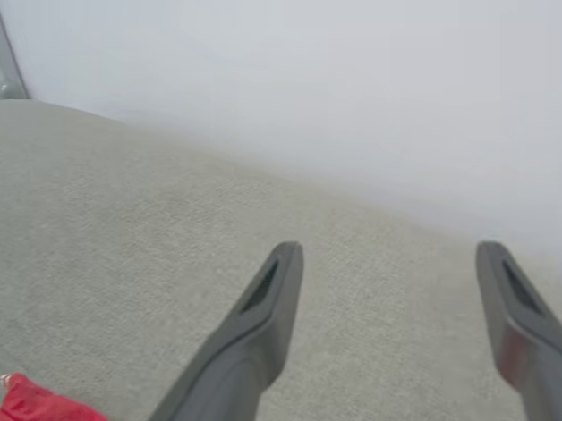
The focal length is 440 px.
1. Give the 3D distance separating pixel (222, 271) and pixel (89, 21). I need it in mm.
640 millimetres.
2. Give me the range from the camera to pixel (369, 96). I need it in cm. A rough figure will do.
59 centimetres.
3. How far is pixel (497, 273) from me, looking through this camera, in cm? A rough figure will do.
9 centimetres.
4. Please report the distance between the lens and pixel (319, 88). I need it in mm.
624 millimetres.
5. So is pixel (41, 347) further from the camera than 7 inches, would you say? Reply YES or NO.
YES.
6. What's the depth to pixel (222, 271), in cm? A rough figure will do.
38 centimetres.
